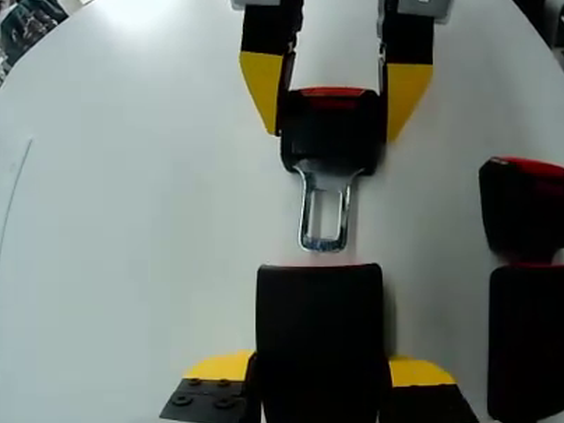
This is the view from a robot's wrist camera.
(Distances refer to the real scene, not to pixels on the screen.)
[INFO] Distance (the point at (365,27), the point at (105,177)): 0.227 m
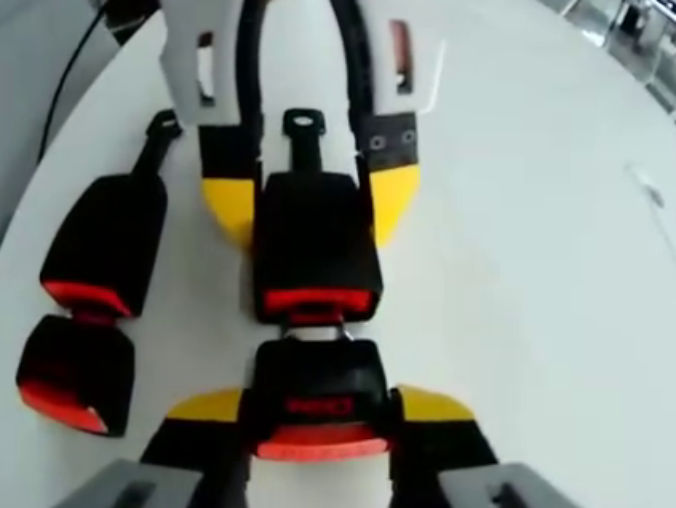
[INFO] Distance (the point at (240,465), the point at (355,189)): 0.126 m
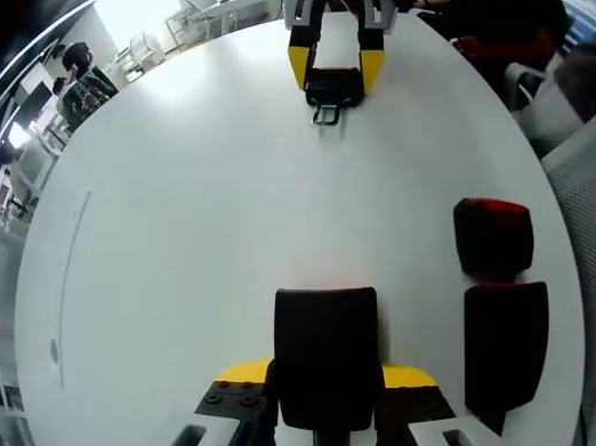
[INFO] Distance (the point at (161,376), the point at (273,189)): 0.167 m
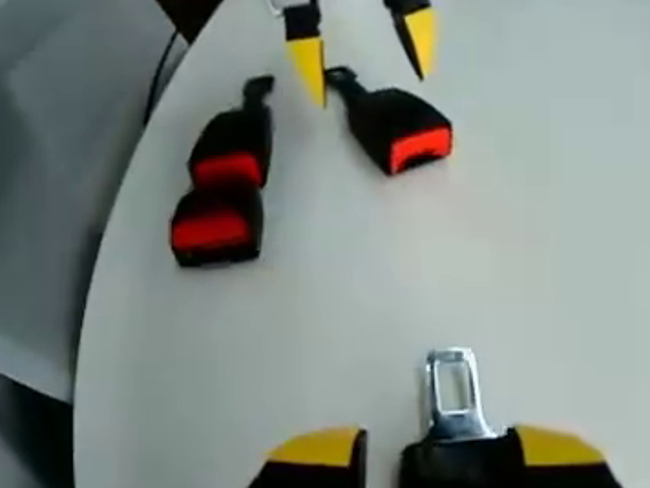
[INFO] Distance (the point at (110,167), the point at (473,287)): 0.314 m
